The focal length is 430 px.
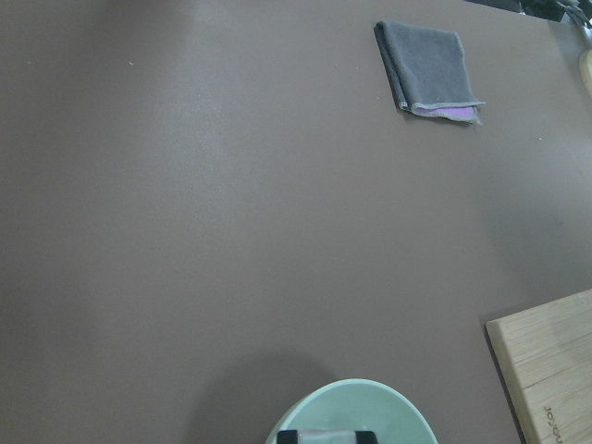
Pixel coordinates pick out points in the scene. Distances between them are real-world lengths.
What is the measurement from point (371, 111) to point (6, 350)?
0.377m

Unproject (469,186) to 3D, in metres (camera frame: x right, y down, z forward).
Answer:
(0.194, -0.043, 0.483)

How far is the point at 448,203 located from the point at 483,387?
18.4 centimetres

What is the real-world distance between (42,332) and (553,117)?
2.197ft

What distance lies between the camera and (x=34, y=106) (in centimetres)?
30.8

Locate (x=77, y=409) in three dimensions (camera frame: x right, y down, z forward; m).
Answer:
(-0.132, 0.111, 0.258)

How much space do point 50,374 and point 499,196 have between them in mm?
471

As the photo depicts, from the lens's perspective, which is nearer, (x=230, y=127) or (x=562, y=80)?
(x=230, y=127)

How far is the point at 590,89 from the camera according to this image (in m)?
0.694

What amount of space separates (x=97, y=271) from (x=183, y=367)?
8.7cm

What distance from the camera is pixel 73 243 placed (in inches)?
11.35

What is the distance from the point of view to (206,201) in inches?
13.41

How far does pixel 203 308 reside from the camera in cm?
31.1

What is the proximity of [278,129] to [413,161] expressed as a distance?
15.6cm

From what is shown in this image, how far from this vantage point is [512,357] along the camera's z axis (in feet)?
1.313

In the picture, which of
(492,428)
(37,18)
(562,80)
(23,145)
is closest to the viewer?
(23,145)

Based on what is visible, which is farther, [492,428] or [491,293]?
[491,293]

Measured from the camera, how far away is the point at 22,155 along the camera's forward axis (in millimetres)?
294

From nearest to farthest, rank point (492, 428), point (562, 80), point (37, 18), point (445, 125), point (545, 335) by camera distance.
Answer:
point (37, 18) → point (492, 428) → point (545, 335) → point (445, 125) → point (562, 80)

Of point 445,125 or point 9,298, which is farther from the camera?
point 445,125

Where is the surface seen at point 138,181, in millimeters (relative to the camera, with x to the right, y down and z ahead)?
(-118, -32, 322)

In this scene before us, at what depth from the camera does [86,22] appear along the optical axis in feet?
1.145

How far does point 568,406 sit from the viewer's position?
16.08 inches
